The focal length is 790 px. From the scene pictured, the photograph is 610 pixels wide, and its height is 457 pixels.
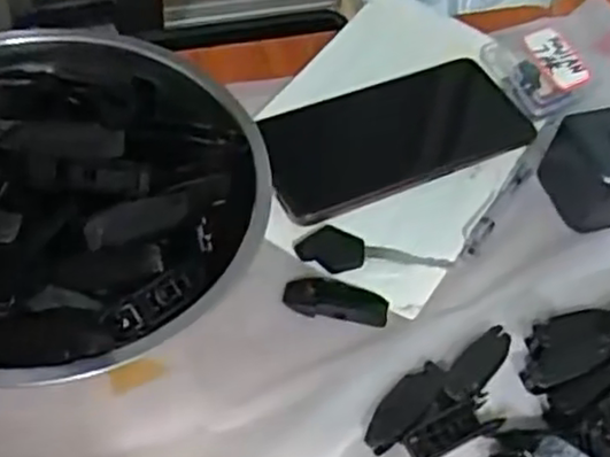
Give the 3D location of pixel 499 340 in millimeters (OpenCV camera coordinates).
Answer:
(97, 56, 391)

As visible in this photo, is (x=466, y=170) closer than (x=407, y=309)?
No

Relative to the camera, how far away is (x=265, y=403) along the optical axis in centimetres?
36.9

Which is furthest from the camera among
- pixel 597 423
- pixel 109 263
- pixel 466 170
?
pixel 466 170

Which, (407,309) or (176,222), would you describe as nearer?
(176,222)

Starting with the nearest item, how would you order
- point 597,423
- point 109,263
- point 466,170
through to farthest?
point 109,263
point 597,423
point 466,170

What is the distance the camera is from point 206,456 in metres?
0.352

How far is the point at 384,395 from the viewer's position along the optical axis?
371 mm

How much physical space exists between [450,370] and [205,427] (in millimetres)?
119

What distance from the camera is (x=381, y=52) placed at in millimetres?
495

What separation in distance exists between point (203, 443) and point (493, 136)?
9.83 inches

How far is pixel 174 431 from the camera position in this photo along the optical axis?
359 mm

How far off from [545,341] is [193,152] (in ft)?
0.648

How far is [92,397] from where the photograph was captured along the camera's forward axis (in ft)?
1.196

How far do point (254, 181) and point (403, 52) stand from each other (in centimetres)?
17.2

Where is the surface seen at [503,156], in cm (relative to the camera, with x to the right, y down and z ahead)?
(11.9, -4.3, 46.9)

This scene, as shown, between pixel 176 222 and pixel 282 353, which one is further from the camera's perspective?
pixel 282 353

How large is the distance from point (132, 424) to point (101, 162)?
0.389ft

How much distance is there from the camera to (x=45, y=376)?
1.036 ft

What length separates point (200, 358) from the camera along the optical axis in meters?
0.385

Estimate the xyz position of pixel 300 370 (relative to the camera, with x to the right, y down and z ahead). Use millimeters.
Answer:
(-2, 68, 380)

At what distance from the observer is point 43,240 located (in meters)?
0.334

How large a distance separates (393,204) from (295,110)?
8.5 centimetres
